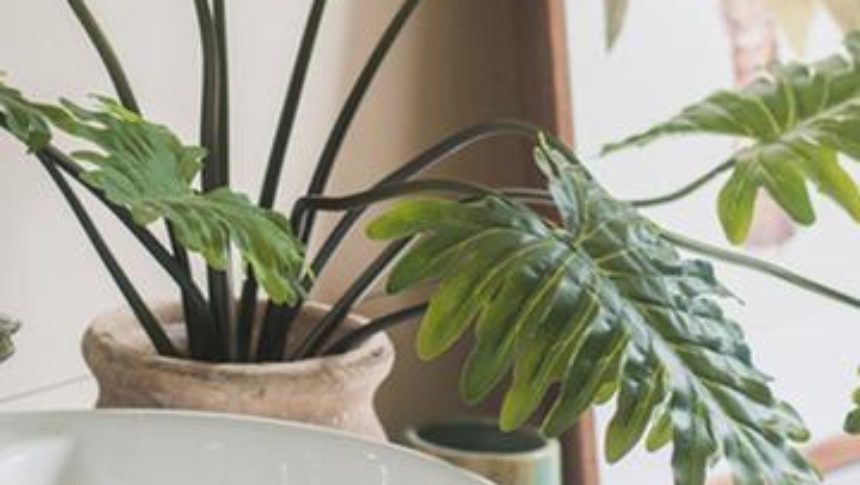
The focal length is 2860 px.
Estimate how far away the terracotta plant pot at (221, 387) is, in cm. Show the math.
Opposite edges: (81, 348), (386, 381)
Real size ≈ 16.9 cm
Size in the image = √((386 - 81)² + (381 - 348)²) = 307 px
Distance = focal length · real size / size in the image = 2860 · 16.9 / 307 = 157.4 cm
